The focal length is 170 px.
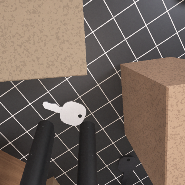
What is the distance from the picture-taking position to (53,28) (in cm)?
10.8

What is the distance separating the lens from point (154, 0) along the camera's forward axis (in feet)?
0.499

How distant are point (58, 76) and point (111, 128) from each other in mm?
95

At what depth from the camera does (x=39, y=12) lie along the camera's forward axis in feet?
0.344

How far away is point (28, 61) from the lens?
11.3cm

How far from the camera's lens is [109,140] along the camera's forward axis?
0.623ft

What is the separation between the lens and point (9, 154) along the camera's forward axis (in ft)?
0.591

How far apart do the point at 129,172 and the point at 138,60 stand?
0.440 feet

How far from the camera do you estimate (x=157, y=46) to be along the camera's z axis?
164mm

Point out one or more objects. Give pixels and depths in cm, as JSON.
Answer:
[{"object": "box", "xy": [34, 38], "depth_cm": 10.9}, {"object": "key", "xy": [68, 112], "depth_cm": 17.1}]

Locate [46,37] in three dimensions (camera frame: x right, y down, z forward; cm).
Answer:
(-3.1, -3.6, 11.0)

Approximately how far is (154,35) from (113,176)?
6.48 inches

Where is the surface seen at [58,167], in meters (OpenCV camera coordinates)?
(-0.040, 0.086, 0.192)

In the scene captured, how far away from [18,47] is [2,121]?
94 millimetres

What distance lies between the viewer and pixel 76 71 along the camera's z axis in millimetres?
119
